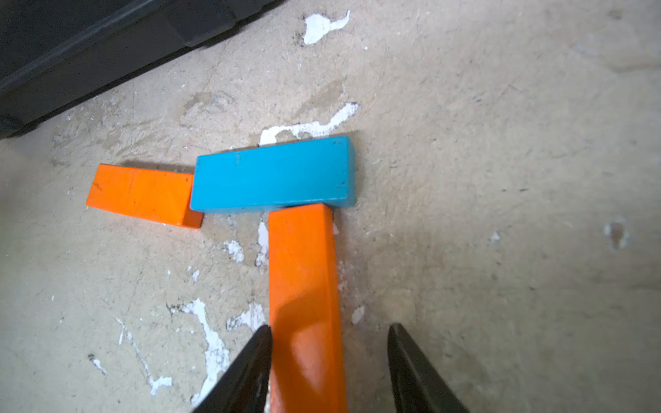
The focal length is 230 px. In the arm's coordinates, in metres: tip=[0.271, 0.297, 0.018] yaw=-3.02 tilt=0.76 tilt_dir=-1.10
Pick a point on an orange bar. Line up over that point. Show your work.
Orange bar: at (304, 267)
Where the gripper would land: (329, 339)
Gap right in the image: about -0.010 m
Gap up in the image: about 0.026 m
Image right, in the arm's axes = (cos(yaw), sin(yaw)) = (cos(-3.02), sin(-3.02)) = (-0.993, -0.121)
Image up, in the arm's axes = (-sin(yaw), cos(yaw)) = (0.121, -0.993)
Move = gap right * image right + gap up * image up = -0.010 * (-0.993, -0.121) + 0.026 * (0.121, -0.993) = (0.013, -0.025) m
New position = tip + move = (0.271, 0.297) + (0.013, -0.025) = (0.284, 0.272) m
Distance to move = sqrt(0.013^2 + (-0.025)^2) = 0.028 m
Lined up before the move (within 0.02 m)? 0.028 >= 0.02, so no
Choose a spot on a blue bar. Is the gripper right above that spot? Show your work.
Blue bar: at (274, 176)
Where the gripper would land: (329, 339)
Gap right in the image: about -0.027 m
Gap up in the image: about 0.067 m
Image right, in the arm's axes = (cos(yaw), sin(yaw)) = (cos(-3.02), sin(-3.02)) = (-0.993, -0.121)
Image up, in the arm's axes = (-sin(yaw), cos(yaw)) = (0.121, -0.993)
Move = gap right * image right + gap up * image up = -0.027 * (-0.993, -0.121) + 0.067 * (0.121, -0.993) = (0.035, -0.063) m
New position = tip + move = (0.271, 0.297) + (0.035, -0.063) = (0.306, 0.234) m
Distance to move = sqrt(0.035^2 + (-0.063)^2) = 0.072 m
Lined up (within 0.02 m)? 0.072 >= 0.02, so no
